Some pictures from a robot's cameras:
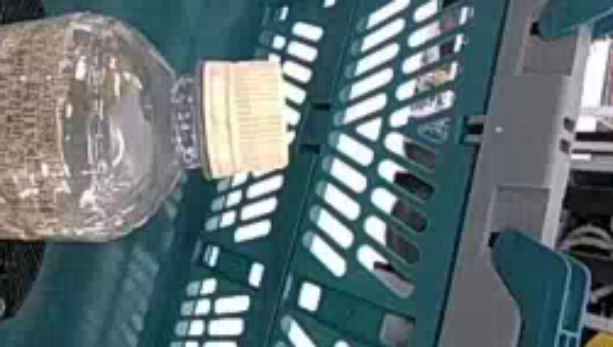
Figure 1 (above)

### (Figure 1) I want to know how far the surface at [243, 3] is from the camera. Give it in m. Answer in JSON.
{"estimate_m": 0.380}

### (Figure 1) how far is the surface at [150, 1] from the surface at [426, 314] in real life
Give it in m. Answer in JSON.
{"estimate_m": 0.254}

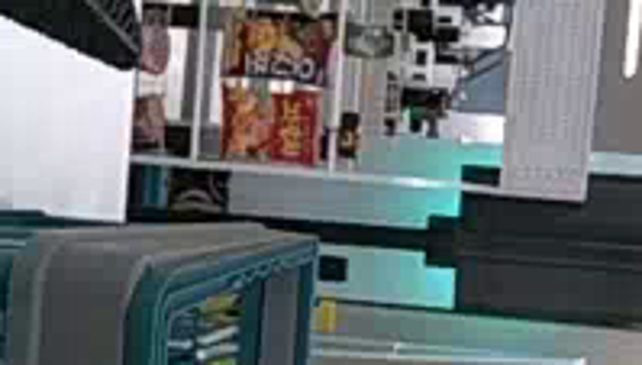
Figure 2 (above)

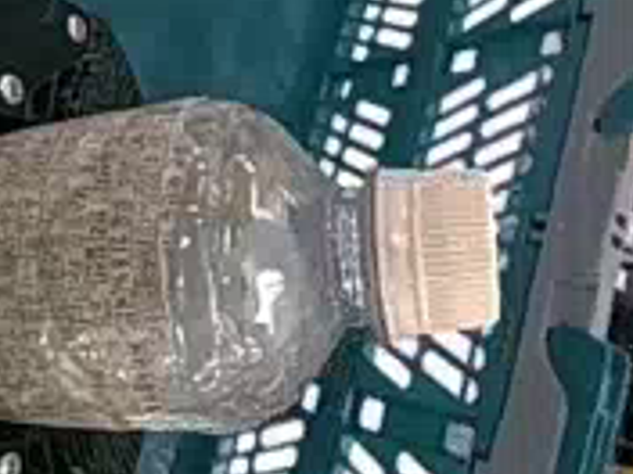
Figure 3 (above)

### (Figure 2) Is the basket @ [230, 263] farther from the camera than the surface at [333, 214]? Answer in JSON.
{"estimate": false}

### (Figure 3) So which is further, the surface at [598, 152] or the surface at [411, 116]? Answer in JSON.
{"estimate": "surface at [411, 116]"}

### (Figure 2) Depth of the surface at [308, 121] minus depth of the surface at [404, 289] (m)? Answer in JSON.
{"estimate_m": -0.680}

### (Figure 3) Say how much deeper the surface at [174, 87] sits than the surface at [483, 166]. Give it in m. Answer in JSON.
{"estimate_m": 0.097}

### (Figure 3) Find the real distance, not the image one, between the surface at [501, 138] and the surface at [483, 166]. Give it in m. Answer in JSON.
{"estimate_m": 0.015}

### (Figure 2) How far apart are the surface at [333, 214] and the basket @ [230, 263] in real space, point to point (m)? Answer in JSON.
{"estimate_m": 2.013}

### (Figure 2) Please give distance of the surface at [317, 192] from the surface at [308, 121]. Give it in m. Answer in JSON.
{"estimate_m": 0.795}

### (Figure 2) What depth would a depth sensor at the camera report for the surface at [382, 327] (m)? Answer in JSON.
{"estimate_m": 2.274}

